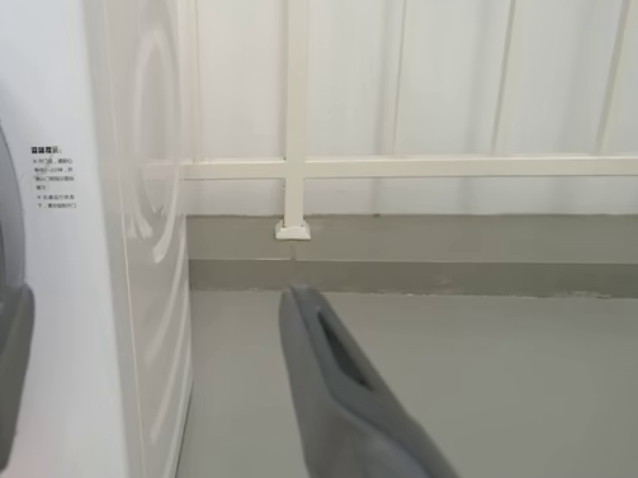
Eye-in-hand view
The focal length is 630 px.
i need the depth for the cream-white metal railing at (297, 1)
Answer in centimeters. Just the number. 116.7
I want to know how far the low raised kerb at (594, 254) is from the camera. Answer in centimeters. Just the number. 142.1
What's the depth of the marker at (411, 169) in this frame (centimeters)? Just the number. Can't see any marker.
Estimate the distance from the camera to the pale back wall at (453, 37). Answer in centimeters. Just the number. 131.3
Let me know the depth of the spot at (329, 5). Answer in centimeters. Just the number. 125.5
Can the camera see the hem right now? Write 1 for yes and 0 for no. 0
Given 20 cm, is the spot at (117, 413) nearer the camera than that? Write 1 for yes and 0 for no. 0
